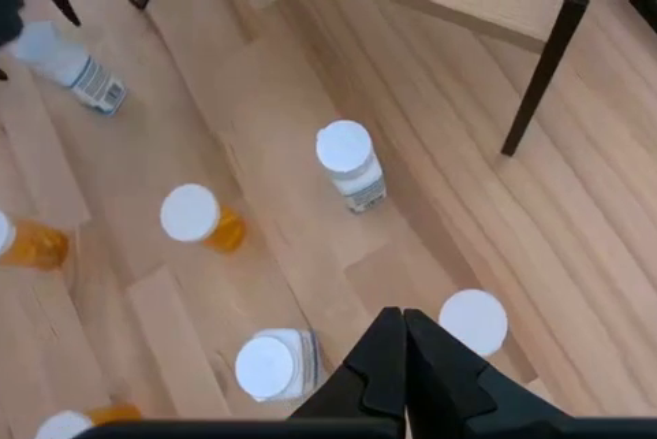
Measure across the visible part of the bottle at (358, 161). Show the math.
Physical size ≈ 3.5 cm
Endpoints: (330, 176), (375, 153)
Size in pixels = √((375 - 330)² + (176 - 153)²) = 51 px
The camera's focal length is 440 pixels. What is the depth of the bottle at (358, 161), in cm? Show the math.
Depth = focal length × physical size / size in pixels = 440 × 3.5 / 51 = 30.2 cm
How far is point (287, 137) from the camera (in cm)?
40.6
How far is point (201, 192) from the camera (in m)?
0.332
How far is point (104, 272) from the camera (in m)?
0.401
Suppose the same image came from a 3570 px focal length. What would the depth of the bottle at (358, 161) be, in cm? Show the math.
Depth = focal length × physical size / size in pixels = 3570 × 3.5 / 51 = 245.0 cm
